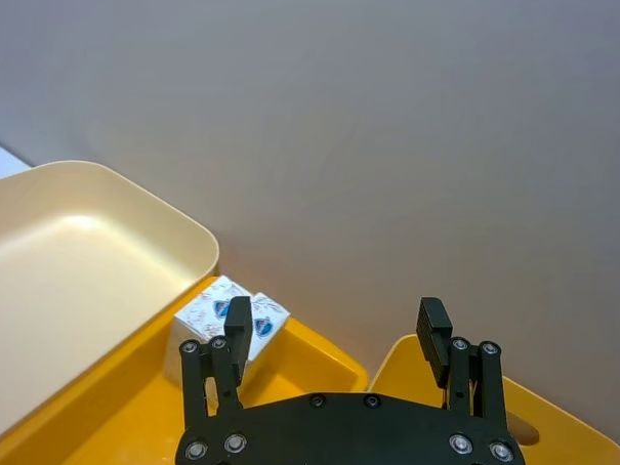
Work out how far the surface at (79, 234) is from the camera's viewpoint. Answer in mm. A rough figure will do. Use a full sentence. Seen from the camera, the surface at (79, 234) lies at a depth of 490 mm.
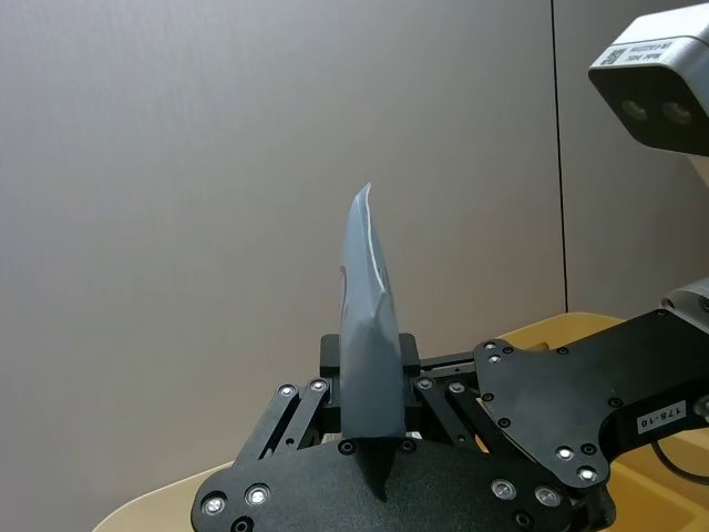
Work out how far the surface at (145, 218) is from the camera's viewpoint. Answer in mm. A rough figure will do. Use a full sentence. Seen from the camera, the surface at (145, 218) lies at a depth of 381 mm.
